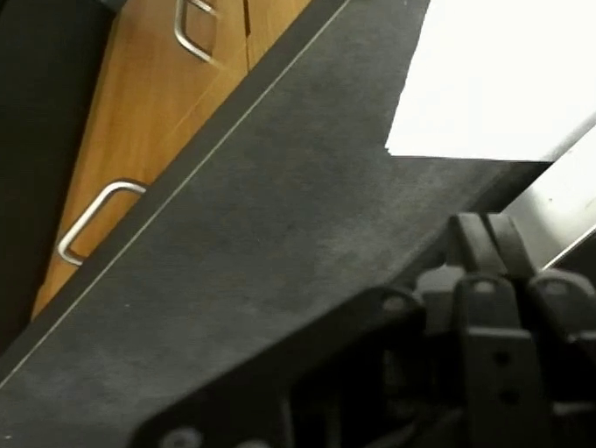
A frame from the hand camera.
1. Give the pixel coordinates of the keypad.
I can't see the keypad here.
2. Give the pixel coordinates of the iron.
This photo doesn't show any iron.
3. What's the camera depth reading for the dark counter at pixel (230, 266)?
Approx. 46 cm.
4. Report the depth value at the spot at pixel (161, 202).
Approx. 41 cm.
